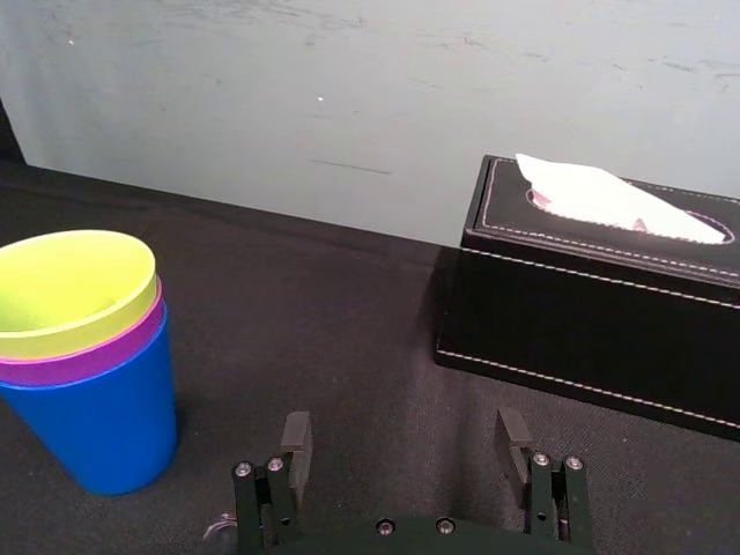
From where the picture was taken, the surface at [212, 19] is about 60.6 cm away.
Along the camera's viewing axis, the surface at [658, 441] is 25.1 cm out.
The range offset of the surface at [309, 78] beyond the surface at [17, 457] is 40.0 cm.
Along the camera's viewing axis, the surface at [47, 491] is 20.1 cm out.
The distance from the camera to the surface at [483, 313] comes out to 25.5 cm.
The depth of the surface at [306, 140] is 66.3 cm.
